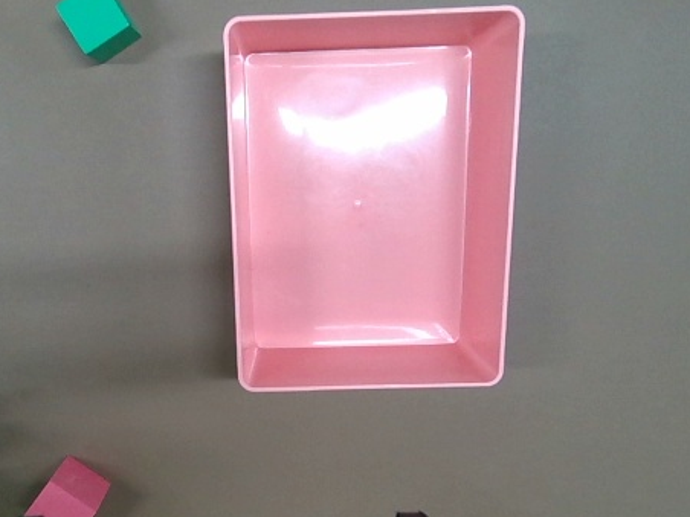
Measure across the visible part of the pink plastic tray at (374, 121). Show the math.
Actual span ≈ 32.3 cm
Edge pixels: (373, 13), (382, 386)
Apparent span = sqrt((382 - 373)^2 + (386 - 13)^2) = 373 px
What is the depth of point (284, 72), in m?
0.566
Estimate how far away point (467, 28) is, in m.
0.509
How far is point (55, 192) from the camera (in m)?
0.604
